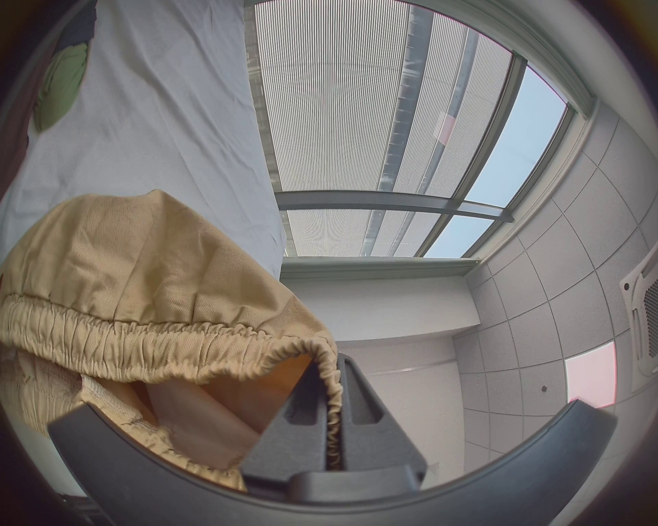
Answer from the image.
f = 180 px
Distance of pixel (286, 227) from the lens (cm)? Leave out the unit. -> 164.4
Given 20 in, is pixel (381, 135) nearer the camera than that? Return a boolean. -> false
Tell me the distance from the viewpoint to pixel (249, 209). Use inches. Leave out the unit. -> 32.2
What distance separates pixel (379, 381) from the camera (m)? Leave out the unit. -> 2.311
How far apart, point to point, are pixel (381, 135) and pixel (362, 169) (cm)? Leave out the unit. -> 30.5
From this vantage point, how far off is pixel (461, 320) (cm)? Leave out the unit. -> 208.6
